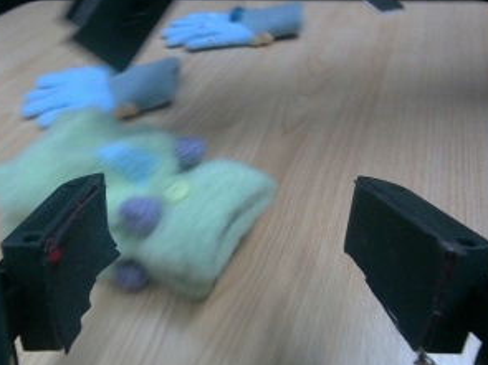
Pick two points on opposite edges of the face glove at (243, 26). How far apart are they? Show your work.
True size ≈ 13.2 cm
Edges: (162, 34), (302, 21)
Size in pixels = √((302 - 162)² + (34 - 21)²) = 141 px
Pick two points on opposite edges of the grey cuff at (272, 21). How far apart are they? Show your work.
True size ≈ 4.9 cm
Edges: (246, 25), (301, 17)
Size in pixels = √((301 - 246)² + (25 - 17)²) = 56 px
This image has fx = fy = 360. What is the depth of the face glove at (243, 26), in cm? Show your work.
Distance from the camera = focal length · true size / size in pixels = 360 · 13.2 / 141 = 33.7 cm
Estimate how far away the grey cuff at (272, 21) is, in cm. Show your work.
Distance from the camera = focal length · true size / size in pixels = 360 · 4.9 / 56 = 31.5 cm
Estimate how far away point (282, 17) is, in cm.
32.1
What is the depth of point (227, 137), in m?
0.23
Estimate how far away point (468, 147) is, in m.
0.19
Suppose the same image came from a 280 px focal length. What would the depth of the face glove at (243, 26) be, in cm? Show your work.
Distance from the camera = focal length · true size / size in pixels = 280 · 13.2 / 141 = 26.2 cm
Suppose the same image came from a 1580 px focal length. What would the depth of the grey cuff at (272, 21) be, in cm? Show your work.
Distance from the camera = focal length · true size / size in pixels = 1580 · 4.9 / 56 = 138.3 cm
